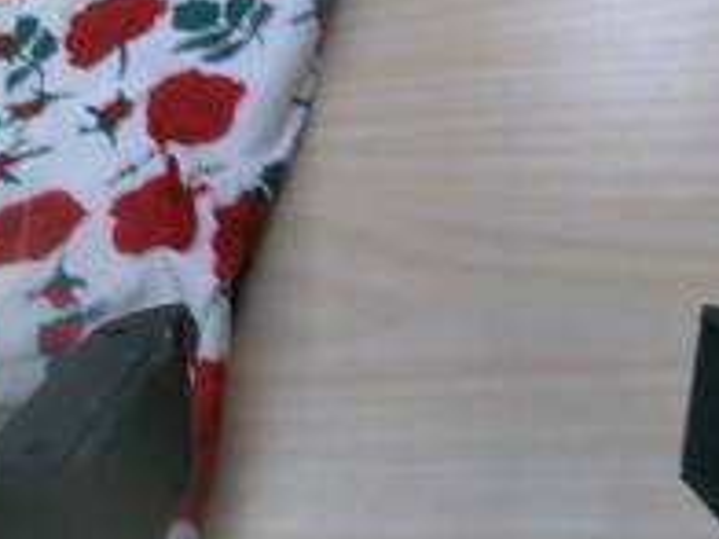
> From where the camera is, is pixel (x=526, y=298) the more distant one compared to pixel (x=273, y=20)? True or false?
False
> Which is at a greater distance from the camera, pixel (x=42, y=302) or pixel (x=416, y=493)?
Pixel (x=42, y=302)
> I'd like the distance from the camera to pixel (x=280, y=474). In centimetres, please. Round it.
16 centimeters
> Estimate the camera's range to pixel (x=122, y=522). In centimetres, please. Round it.
8 centimeters
> pixel (x=607, y=471) further than 20 centimeters from cam
True or false?
False
